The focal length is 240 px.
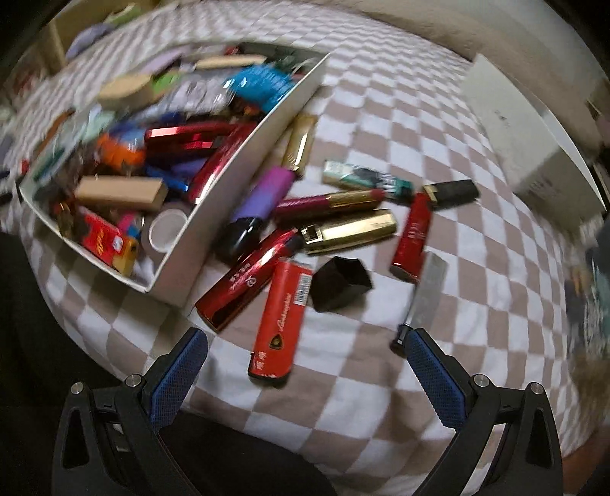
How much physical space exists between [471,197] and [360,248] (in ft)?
0.488

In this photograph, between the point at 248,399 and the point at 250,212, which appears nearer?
the point at 248,399

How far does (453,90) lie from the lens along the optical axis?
0.337m

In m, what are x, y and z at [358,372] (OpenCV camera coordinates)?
(0.033, 0.075, 0.126)

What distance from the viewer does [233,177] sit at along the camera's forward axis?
5.53 inches

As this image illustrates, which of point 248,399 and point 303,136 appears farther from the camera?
point 303,136

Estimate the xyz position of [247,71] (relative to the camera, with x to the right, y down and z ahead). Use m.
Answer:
(-0.055, -0.171, 0.176)

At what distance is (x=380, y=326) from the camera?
0.140 metres

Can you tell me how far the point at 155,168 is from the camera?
145 mm

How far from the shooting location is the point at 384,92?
10.51 inches

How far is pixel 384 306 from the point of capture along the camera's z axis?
14.7 centimetres

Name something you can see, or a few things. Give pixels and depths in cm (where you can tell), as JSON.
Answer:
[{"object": "black cap", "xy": [340, 282], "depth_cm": 12.9}, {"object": "purple vape", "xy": [259, 202], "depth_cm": 15.8}, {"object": "white carton", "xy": [527, 145]}, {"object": "silver blade-like strip", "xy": [427, 294], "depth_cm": 14.6}, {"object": "red lighter", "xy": [279, 321], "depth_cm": 12.5}, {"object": "gold lighter", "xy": [351, 231], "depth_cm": 16.2}]

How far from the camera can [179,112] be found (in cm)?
14.3

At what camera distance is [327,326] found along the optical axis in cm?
13.7

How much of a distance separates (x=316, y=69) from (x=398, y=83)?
191 millimetres

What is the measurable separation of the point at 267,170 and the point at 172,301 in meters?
0.124

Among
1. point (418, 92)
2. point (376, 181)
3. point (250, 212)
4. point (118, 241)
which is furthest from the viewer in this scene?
point (418, 92)

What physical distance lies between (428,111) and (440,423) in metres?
0.369
